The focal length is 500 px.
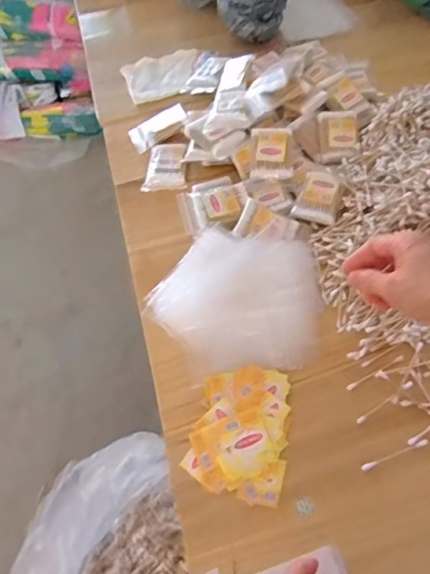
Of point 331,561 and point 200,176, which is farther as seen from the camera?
point 200,176

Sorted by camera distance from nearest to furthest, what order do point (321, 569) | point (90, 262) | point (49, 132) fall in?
point (321, 569), point (90, 262), point (49, 132)

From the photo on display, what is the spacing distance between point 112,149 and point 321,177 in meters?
0.320

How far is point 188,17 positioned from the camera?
43.85 inches

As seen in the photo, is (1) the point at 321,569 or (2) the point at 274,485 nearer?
(1) the point at 321,569

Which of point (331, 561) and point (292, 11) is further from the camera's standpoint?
point (292, 11)

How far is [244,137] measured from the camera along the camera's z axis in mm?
658

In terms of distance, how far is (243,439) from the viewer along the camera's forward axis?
497 millimetres

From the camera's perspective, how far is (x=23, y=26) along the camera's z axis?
142.6 cm

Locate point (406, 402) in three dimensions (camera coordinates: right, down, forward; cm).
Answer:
(19.0, 11.4, 49.3)

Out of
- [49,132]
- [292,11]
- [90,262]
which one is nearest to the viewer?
[292,11]

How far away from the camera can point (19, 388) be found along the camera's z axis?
3.733ft

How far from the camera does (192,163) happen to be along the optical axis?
0.692m

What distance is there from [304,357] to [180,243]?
0.686 ft

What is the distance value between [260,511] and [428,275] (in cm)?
27.1

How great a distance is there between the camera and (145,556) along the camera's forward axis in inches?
31.63

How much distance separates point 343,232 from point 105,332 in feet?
2.415

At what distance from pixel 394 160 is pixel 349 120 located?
4.06 inches

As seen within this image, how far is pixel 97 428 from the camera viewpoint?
40.43 inches

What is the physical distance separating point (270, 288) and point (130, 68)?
0.510 meters

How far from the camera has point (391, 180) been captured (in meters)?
0.567

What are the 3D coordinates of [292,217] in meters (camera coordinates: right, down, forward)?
(0.098, -0.088, 0.611)

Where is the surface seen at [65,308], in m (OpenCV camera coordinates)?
(-0.343, 0.046, 1.196)
